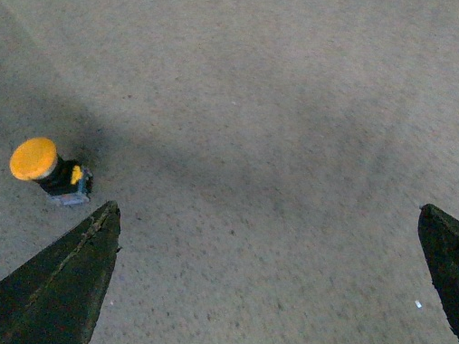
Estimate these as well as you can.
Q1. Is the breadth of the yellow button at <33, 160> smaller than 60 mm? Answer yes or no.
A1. Yes

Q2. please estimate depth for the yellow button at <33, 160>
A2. In this image, the depth of the yellow button at <33, 160> is roughly 0.29 m.

